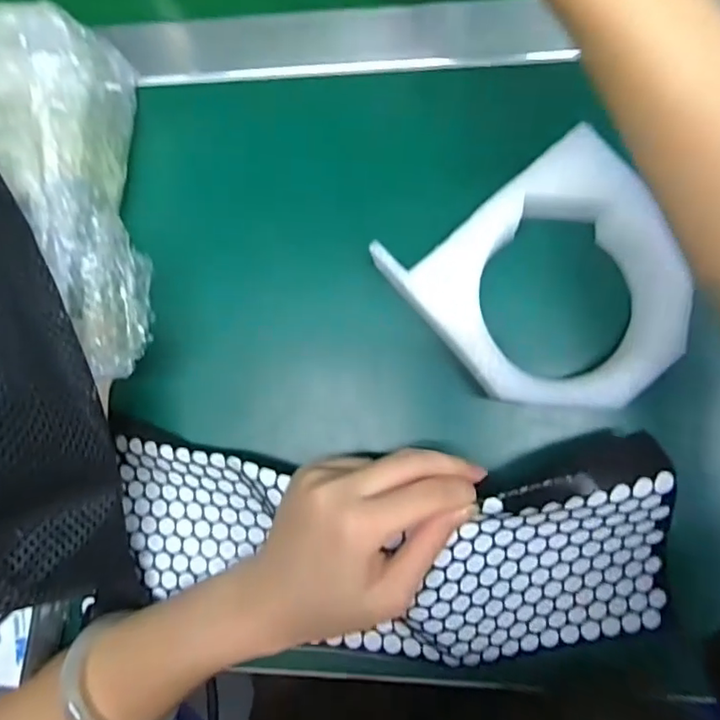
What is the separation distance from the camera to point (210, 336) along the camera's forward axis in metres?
0.353

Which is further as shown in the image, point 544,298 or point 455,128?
point 455,128

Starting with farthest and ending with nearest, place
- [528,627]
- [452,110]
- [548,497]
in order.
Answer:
[452,110] → [528,627] → [548,497]

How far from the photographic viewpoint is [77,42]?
29.0 cm

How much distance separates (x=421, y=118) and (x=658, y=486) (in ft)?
0.829

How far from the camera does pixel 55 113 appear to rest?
0.915ft

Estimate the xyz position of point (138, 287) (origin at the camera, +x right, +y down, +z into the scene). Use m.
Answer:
(-0.112, -0.037, 0.279)

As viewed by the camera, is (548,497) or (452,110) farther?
(452,110)

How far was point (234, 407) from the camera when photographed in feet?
1.184

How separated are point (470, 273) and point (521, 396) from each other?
0.067 metres

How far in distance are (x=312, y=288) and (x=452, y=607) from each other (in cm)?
21.3

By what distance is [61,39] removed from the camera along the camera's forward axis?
28.4 centimetres

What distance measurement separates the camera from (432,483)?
238 millimetres

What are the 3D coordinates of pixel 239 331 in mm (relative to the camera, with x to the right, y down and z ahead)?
(-79, -18, 362)

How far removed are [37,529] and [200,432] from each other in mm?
110

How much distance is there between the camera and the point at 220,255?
351mm

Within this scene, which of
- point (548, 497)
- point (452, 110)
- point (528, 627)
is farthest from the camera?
point (452, 110)

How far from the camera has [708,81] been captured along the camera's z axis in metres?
0.188

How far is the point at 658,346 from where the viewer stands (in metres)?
0.275

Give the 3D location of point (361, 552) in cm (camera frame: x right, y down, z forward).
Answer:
(0.1, 7.7, 22.0)

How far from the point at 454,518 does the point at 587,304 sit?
14.5 cm

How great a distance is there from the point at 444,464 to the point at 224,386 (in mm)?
168

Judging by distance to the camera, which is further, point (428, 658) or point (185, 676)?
point (428, 658)
